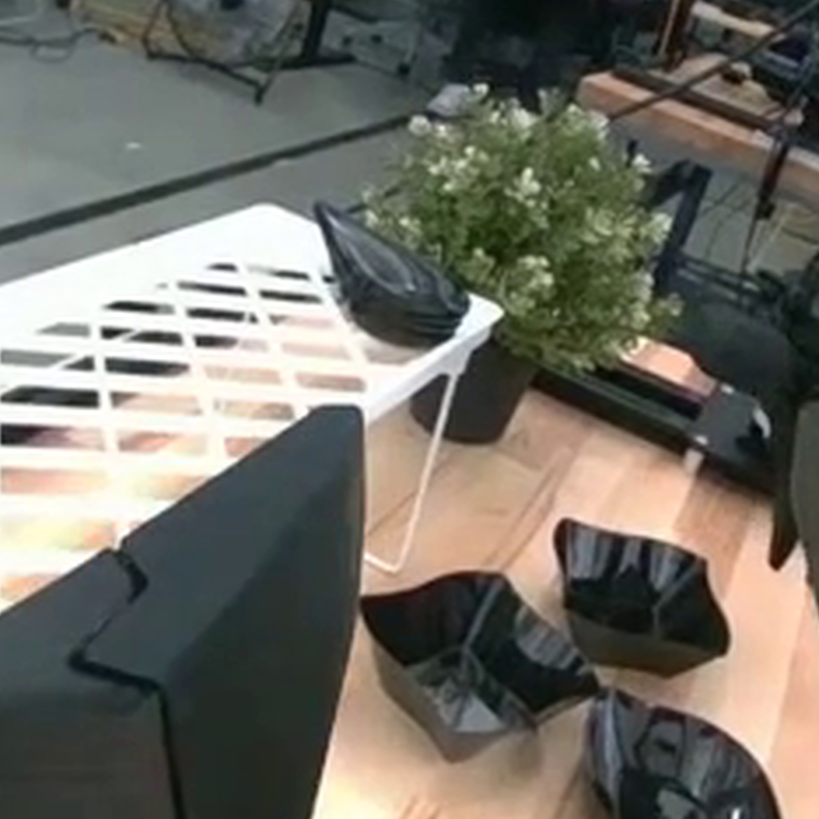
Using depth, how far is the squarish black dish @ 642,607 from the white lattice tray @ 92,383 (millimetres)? 298 mm.
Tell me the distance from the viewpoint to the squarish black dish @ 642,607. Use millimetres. 553 mm.
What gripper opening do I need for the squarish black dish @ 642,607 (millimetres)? 78 mm.
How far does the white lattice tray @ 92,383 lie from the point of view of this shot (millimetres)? 382 mm.
